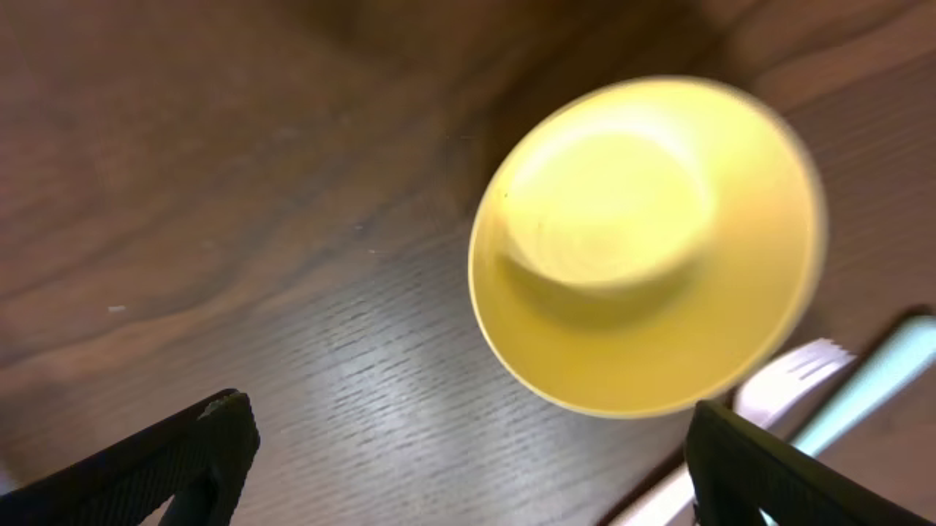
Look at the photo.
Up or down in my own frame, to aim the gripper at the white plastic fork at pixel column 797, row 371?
Down
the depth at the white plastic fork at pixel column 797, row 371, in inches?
8.9in
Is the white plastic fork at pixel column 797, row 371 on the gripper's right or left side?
Right
